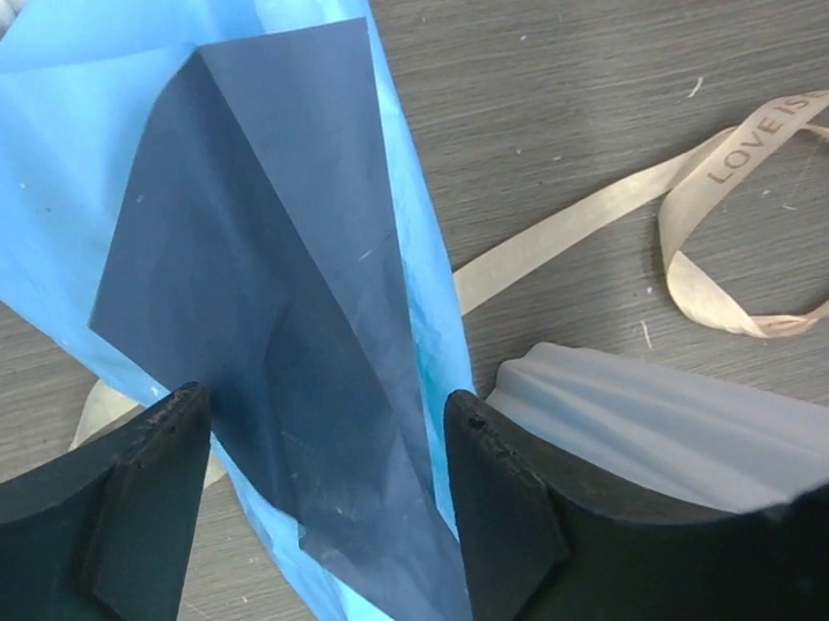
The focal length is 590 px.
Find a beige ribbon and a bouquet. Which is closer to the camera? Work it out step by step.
Beige ribbon: at (698, 176), depth: about 30.9 cm
Bouquet: at (200, 161), depth: about 15.6 cm
Comparison: 15.6 < 30.9
Answer: bouquet
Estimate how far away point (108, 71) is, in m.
0.19
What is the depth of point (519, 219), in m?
0.31
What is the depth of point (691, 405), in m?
0.19
